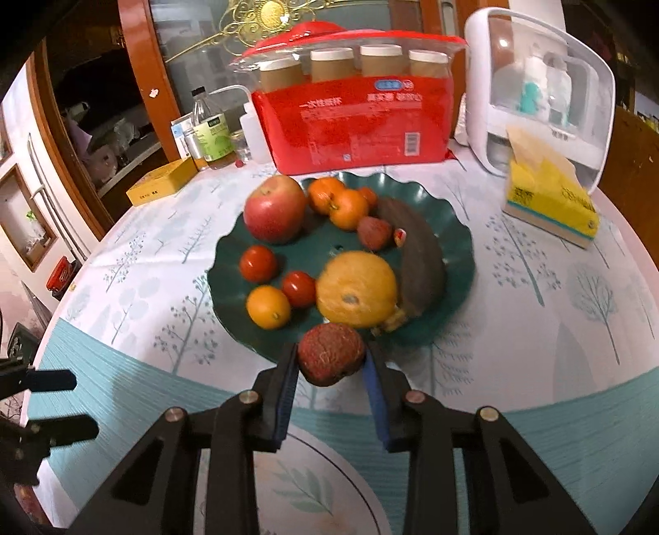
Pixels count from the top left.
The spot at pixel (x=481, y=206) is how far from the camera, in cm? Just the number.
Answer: 26.0
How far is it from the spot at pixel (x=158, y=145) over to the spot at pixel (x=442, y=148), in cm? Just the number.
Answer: 167.0
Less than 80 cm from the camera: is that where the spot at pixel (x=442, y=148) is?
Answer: yes
